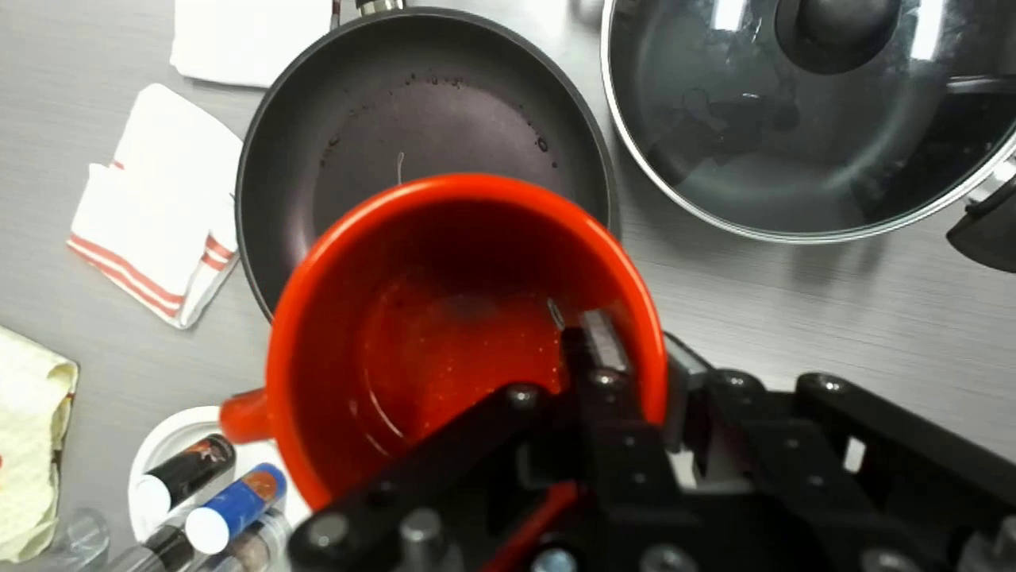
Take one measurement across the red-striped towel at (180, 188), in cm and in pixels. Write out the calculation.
True size ≈ 19.2 cm
Edges: (115, 284), (224, 126)
Apparent size = √((224 − 115)² + (284 − 126)²) = 192 px
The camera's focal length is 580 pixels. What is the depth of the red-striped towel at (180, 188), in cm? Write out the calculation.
Depth = focal length × true size ÷ apparent size = 580 × 19.2 ÷ 192 = 58.0 cm
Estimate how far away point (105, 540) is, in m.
0.642
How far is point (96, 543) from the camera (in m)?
0.634
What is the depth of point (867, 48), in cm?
42.2
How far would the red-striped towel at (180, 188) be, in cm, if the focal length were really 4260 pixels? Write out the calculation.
Depth = focal length × true size ÷ apparent size = 4260 × 19.2 ÷ 192 = 426.0 cm
